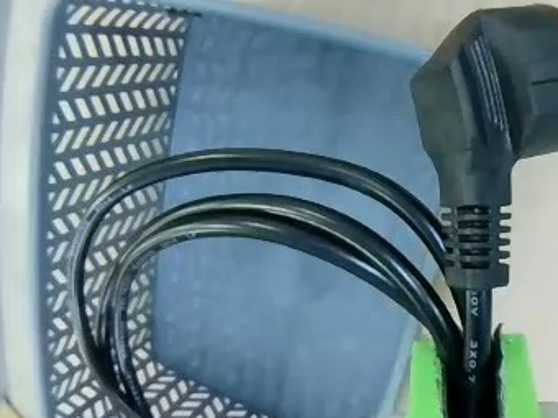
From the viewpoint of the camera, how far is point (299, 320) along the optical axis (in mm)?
408

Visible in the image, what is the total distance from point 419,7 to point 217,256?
0.218m

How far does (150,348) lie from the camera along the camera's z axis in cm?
47.4

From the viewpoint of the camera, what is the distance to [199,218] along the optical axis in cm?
15.9

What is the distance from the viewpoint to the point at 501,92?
119 millimetres

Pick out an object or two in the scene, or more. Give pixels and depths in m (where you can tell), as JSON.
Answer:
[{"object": "plug", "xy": [507, 102], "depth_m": 0.119}, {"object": "held cable", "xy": [276, 213]}]

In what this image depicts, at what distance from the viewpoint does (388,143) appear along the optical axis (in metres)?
0.348

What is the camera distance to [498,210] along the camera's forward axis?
123mm

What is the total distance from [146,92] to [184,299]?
0.161 metres

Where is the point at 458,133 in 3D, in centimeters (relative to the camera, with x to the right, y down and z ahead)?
(3.8, -1.6, 12.2)

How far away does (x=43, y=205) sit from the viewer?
326 millimetres

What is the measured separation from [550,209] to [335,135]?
13.7 cm

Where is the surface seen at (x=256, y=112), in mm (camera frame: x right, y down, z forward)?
(-15, -62, 381)

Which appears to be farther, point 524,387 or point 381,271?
point 381,271

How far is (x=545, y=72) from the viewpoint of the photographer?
116 millimetres

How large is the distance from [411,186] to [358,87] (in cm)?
6.7

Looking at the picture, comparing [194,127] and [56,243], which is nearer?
[56,243]

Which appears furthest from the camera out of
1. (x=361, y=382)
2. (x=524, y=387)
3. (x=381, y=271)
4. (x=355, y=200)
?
(x=361, y=382)
